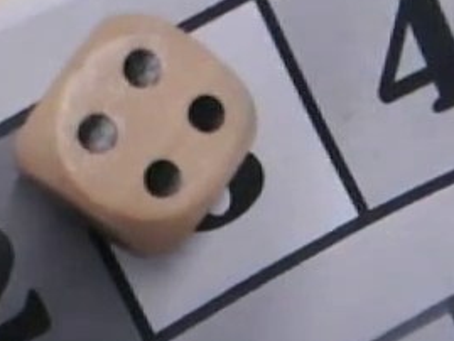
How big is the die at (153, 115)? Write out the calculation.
Real size ≈ 2.9 cm
Edges: (83, 212), (203, 47)
Apparent size = √((203 - 83)² + (212 - 47)²) = 204 px
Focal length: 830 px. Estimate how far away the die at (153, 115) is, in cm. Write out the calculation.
Depth = focal length × real size / apparent size = 830 × 2.9 / 204 = 11.8 cm
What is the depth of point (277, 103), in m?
0.148
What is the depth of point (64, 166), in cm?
11.6
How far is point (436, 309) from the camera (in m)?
0.149
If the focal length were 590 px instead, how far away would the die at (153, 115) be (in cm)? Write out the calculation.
Depth = focal length × real size / apparent size = 590 × 2.9 / 204 = 8.4 cm
